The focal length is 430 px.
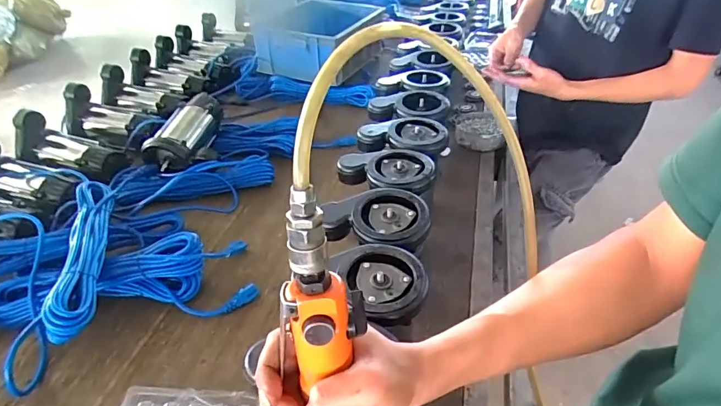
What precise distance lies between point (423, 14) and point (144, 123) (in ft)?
3.17

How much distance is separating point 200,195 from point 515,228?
69.8 cm

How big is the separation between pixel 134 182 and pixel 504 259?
88.7 centimetres

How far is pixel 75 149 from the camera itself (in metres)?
1.09

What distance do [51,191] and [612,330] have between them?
1056 mm

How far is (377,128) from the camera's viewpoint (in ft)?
2.76

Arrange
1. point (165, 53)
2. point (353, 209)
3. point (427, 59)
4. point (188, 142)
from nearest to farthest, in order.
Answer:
point (353, 209)
point (188, 142)
point (427, 59)
point (165, 53)

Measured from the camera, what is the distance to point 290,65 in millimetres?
1388

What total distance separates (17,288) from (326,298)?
2.448 ft

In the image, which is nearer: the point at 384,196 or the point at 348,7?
the point at 384,196

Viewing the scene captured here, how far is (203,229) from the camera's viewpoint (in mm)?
938

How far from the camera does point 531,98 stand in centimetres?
104.8

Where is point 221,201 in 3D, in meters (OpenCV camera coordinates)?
(-0.320, -0.002, 1.016)

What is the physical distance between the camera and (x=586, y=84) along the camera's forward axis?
0.97m

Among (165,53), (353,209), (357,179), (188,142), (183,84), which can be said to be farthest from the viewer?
(165,53)

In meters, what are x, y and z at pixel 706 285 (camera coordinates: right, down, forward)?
(0.233, 0.056, 0.282)

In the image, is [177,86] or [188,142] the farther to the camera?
[177,86]

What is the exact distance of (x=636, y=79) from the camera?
3.093 feet

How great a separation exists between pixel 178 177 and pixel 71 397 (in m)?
0.48

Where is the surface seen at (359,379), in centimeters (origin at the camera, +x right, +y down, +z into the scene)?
(-0.1, 11.0, 26.6)

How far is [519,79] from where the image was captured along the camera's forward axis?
3.083 feet

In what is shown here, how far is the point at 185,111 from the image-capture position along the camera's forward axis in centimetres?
109.4

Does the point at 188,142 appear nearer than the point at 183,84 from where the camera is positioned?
Yes
